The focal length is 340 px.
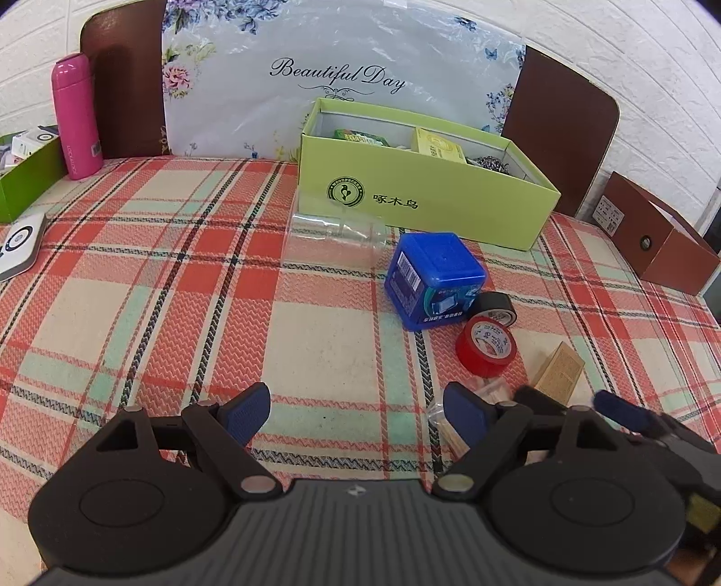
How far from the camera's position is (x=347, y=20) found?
0.970ft

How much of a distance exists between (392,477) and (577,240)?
1.438 feet

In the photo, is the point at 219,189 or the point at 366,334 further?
the point at 219,189

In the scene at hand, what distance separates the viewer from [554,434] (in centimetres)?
7.8

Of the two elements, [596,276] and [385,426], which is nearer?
[385,426]

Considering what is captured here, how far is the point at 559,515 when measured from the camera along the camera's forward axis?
1.66 inches

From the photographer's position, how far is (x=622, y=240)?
43.2 cm

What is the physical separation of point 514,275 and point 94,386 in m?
0.396

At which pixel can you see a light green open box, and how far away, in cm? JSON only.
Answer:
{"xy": [424, 199], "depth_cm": 31.7}

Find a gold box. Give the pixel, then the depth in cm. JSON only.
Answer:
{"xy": [559, 372], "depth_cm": 22.1}

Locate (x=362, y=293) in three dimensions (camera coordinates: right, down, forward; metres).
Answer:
(0.006, -0.009, 0.273)

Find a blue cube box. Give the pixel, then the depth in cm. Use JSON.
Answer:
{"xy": [435, 280], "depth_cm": 21.7}

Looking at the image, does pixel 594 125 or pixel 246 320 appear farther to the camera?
pixel 594 125

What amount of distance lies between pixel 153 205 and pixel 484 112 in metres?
0.434

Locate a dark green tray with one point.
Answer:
[27, 174]

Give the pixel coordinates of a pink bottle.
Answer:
(77, 117)

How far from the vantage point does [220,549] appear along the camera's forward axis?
0.127 feet

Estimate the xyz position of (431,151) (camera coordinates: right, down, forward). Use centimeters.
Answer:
(8.5, -17.2, 34.1)

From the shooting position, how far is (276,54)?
1.059ft

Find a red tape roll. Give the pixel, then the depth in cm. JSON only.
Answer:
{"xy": [487, 345], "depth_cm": 23.6}

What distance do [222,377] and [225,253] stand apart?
12.2 centimetres

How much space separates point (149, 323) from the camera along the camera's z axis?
21.6 cm

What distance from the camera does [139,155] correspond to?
1.320 feet
